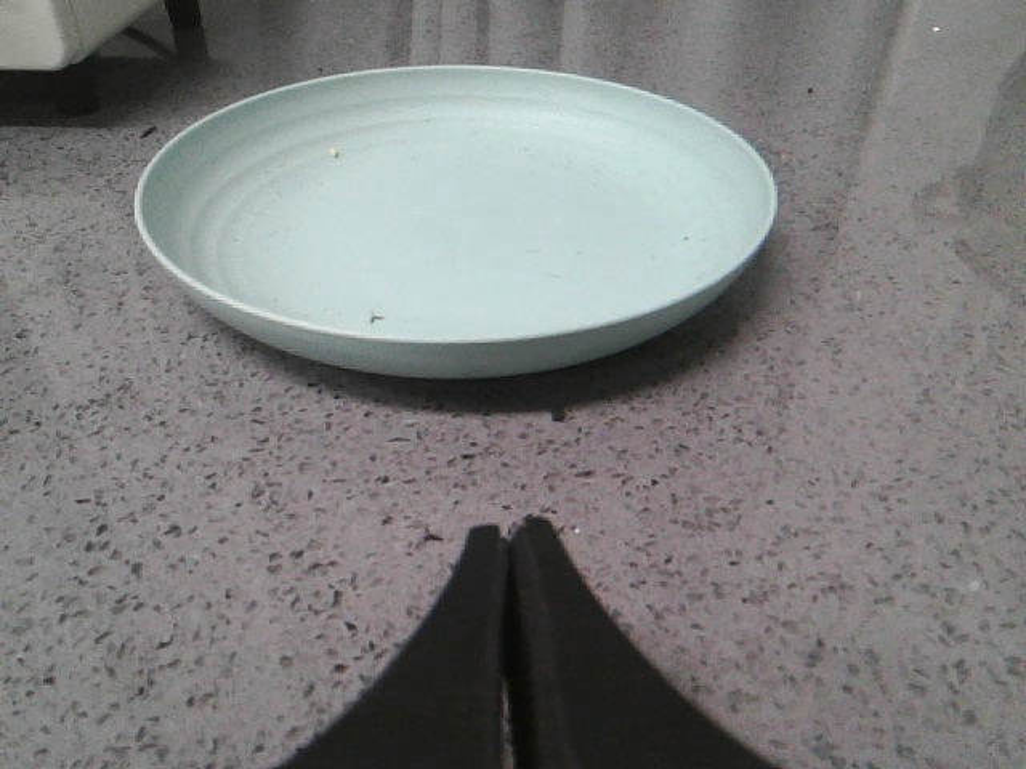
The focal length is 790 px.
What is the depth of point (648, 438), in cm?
19.8
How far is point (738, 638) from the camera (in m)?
0.154
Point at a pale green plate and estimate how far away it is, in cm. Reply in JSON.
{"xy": [457, 207], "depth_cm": 28.8}
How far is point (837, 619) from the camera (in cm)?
15.8
